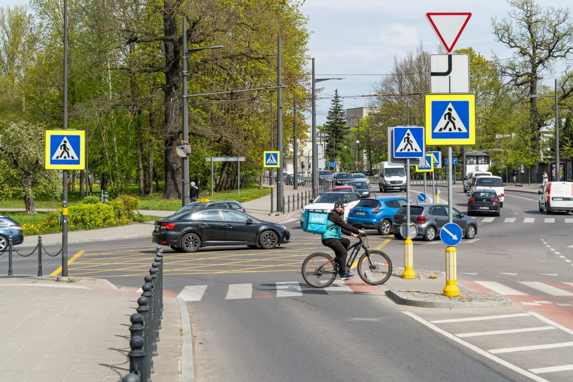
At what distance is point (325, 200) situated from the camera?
3250 cm

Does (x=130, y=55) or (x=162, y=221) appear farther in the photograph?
(x=130, y=55)

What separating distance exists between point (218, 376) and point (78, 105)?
38644mm

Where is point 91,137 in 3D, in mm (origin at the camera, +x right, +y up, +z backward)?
(-13101, 3597, -48125)

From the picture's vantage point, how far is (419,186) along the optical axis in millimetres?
79125

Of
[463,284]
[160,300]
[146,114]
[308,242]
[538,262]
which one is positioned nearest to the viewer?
[160,300]

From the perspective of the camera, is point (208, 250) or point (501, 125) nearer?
point (208, 250)

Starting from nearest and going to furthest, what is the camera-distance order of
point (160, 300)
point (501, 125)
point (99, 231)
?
point (160, 300)
point (99, 231)
point (501, 125)

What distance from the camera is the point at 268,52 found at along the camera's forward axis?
4625cm

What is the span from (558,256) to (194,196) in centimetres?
2276

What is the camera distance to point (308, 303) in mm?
13023

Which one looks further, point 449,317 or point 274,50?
point 274,50

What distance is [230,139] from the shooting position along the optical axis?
1900 inches

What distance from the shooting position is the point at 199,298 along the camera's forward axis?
13.8 metres

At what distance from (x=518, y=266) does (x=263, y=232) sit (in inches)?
325

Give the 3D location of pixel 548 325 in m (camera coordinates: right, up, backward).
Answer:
(3.84, -1.98, -10.53)

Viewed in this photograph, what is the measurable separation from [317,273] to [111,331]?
5765 millimetres

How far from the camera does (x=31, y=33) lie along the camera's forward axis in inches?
2557

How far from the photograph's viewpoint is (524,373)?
7.68 metres

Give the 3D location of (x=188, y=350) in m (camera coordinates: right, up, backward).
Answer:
(-1.17, -1.90, -8.55)

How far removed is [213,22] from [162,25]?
358cm

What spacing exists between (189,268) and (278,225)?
608 cm

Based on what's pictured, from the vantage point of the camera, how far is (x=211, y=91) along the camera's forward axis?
49.9m
